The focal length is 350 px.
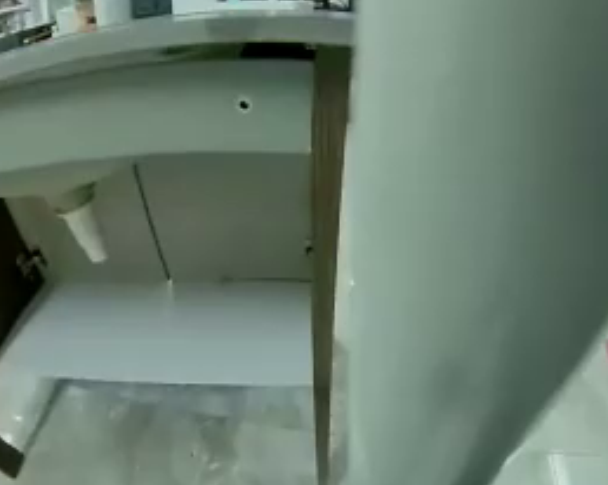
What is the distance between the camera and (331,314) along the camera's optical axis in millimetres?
282

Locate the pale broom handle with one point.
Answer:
[540, 85]

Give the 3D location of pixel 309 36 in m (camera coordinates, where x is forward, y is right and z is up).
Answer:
(0.163, 0.000, 0.095)

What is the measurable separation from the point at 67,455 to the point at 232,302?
21.49 inches

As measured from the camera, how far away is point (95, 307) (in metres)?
0.791

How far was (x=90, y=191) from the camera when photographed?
0.449 metres

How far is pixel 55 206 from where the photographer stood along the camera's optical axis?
0.427 meters

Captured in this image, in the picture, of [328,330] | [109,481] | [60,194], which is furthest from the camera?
[109,481]

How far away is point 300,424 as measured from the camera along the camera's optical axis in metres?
0.744

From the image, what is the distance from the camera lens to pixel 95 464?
2.212ft

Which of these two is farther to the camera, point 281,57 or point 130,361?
point 130,361

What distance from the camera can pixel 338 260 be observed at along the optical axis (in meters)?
0.257

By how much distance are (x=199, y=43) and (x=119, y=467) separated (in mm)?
847

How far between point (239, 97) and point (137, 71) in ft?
0.183

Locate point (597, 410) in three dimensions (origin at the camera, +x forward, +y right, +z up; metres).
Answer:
(0.693, 0.803, -0.432)

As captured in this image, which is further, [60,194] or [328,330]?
[60,194]

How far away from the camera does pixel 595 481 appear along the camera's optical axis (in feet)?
1.749

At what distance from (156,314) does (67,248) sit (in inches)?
11.62
